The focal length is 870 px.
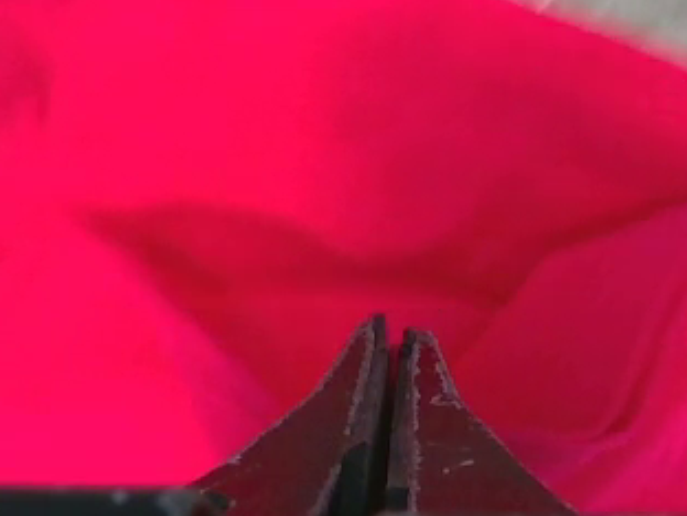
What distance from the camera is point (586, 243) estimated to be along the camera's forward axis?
218 mm

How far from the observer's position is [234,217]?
0.692ft

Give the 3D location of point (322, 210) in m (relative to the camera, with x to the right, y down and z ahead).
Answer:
(-0.005, -0.012, 0.212)

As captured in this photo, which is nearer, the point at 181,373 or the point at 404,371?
the point at 404,371

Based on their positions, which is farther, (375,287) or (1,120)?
(375,287)

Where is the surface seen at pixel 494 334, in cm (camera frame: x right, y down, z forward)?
(3.9, 2.0, 22.0)

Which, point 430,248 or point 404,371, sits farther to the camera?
point 430,248

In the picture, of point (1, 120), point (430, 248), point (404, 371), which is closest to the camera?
point (404, 371)

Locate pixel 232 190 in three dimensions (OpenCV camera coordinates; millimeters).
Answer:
(-26, -16, 208)

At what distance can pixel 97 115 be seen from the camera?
7.85 inches

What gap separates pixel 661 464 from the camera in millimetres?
224

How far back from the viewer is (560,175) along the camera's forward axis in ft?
0.692

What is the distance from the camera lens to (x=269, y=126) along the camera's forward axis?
0.205m

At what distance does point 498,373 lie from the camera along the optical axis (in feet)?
0.723

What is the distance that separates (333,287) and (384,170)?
0.107 feet

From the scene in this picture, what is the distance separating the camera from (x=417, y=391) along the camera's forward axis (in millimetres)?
110

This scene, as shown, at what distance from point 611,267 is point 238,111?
3.96 inches

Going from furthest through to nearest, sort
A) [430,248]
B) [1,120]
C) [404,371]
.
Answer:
[430,248] > [1,120] > [404,371]

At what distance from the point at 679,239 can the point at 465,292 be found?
57mm

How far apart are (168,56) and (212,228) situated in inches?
1.63

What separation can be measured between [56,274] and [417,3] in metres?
0.105

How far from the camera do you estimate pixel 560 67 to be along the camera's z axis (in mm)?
205
